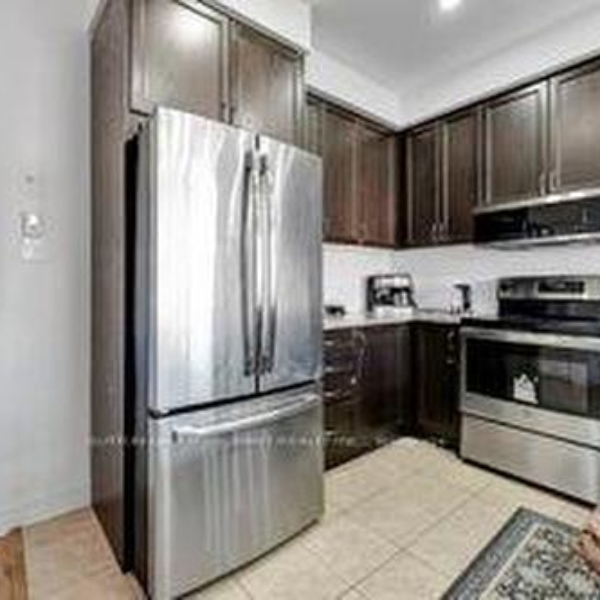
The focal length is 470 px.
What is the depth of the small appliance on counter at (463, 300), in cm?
384.2
